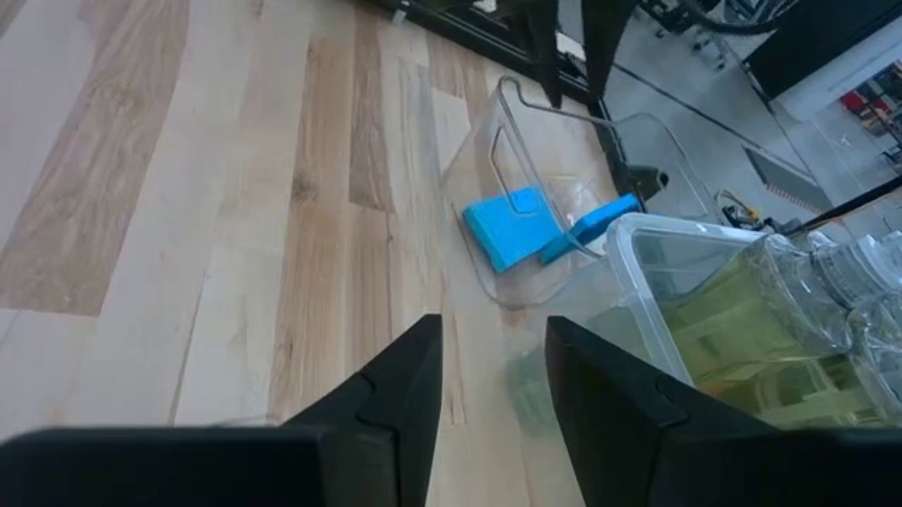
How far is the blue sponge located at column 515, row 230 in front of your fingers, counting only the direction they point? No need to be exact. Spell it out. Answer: twelve inches
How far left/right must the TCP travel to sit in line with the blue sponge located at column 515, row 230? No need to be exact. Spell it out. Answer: right two inches
